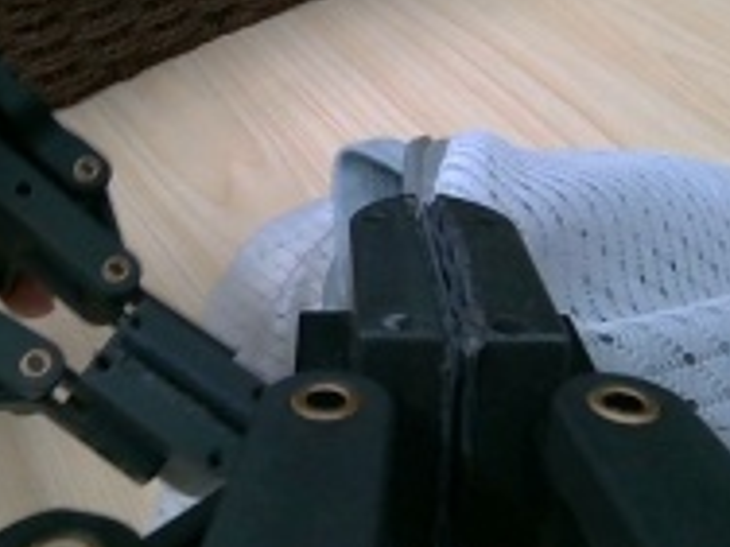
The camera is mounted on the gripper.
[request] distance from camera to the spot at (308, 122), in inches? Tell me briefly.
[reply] The camera sees the spot at (308, 122) at a depth of 13.3 inches.
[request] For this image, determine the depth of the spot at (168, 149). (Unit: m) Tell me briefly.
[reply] Along the camera's viewing axis, the spot at (168, 149) is 0.335 metres out.
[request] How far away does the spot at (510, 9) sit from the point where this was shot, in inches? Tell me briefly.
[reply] The depth of the spot at (510, 9) is 14.5 inches.
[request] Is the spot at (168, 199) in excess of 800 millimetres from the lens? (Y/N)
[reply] N.
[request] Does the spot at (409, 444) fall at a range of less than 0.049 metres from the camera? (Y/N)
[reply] N.
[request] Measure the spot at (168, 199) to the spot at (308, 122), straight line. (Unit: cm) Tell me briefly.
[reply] From the spot at (168, 199) to the spot at (308, 122) it is 6.4 centimetres.
